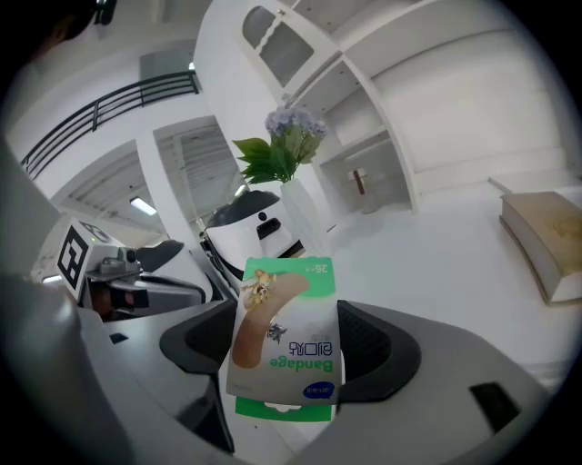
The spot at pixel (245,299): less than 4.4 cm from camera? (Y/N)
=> N
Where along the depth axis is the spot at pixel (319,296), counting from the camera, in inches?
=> I'd estimate 3.3 in.
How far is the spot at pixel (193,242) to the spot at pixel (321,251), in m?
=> About 1.296 m, straight-line.
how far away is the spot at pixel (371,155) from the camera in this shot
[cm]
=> It's about 50.0 cm away.
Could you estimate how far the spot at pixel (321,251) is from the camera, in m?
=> Roughly 0.323 m.
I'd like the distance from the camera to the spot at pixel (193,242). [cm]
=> About 115.4 cm.
